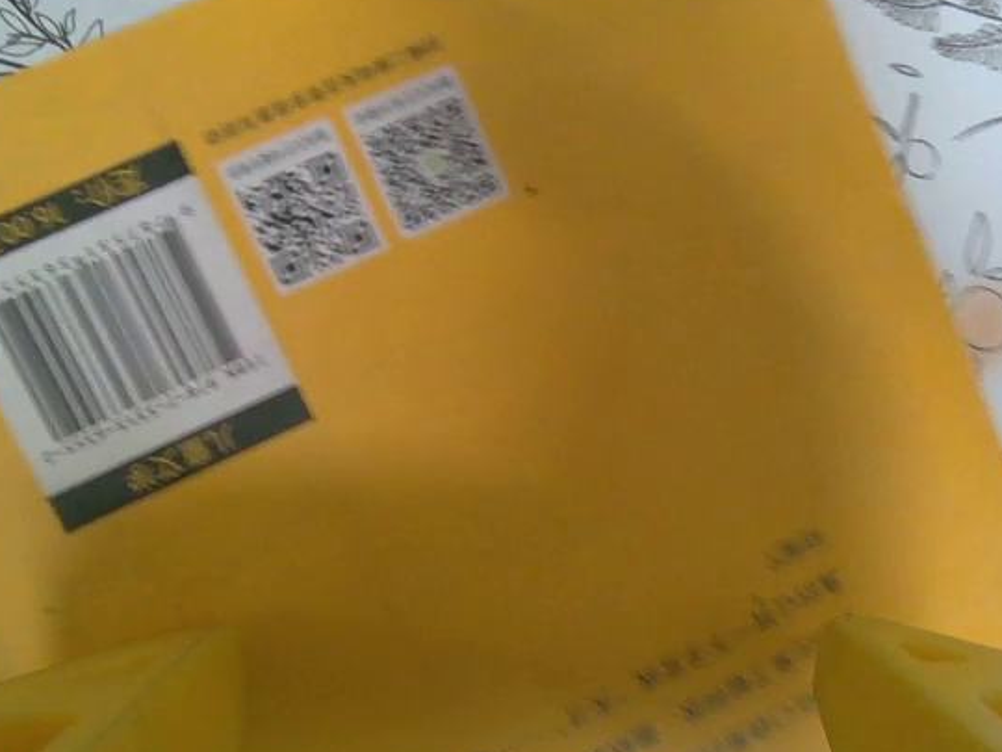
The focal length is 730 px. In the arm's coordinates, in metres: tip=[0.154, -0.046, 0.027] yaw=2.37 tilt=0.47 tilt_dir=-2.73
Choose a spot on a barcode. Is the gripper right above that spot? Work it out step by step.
Barcode: pixel (121, 340)
Spot straight below the gripper: (523, 643)
Error right in the image ≈ -0.050 m
Error up in the image ≈ 0.042 m
Image right, in the arm's axes = (cos(yaw), sin(yaw)) = (cos(2.37), sin(2.37)) = (-0.717, 0.697)
Image up, in the arm's axes = (-sin(yaw), cos(yaw)) = (-0.697, -0.717)
Move = error right × image right + error up × image up = -0.050 × (-0.717, 0.697) + 0.042 × (-0.697, -0.717) = (0.007, -0.065) m
Goal = tip + move = (0.154, -0.046) + (0.007, -0.065) = (0.161, -0.111) m
Length of the move = √(0.007² + (-0.065)²) = 0.065 m
Lined up (within 0.02 m)? 0.065 ≥ 0.02, so no
